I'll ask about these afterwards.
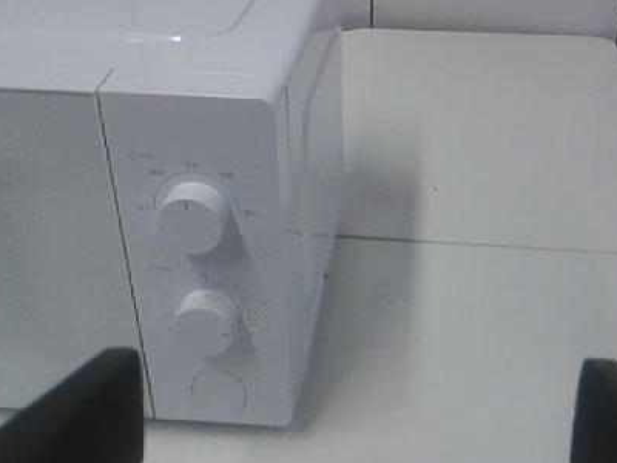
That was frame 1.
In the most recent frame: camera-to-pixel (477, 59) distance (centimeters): 105
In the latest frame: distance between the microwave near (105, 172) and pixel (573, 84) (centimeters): 72
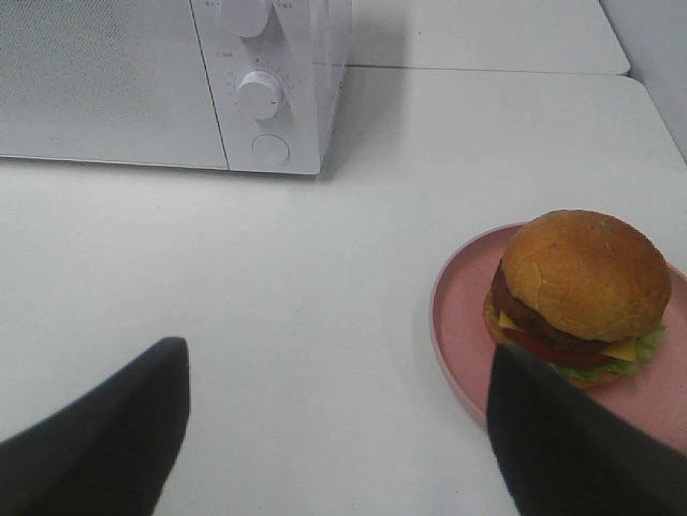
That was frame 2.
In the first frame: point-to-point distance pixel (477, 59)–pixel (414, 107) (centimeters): 18
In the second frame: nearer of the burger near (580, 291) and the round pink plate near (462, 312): burger
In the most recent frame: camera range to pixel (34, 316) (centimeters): 44
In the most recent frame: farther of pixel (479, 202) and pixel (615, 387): pixel (479, 202)
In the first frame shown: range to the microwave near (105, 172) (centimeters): 43
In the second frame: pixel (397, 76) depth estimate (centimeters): 67
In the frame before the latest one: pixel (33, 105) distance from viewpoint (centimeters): 41
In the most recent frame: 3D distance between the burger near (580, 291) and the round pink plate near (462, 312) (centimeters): 11
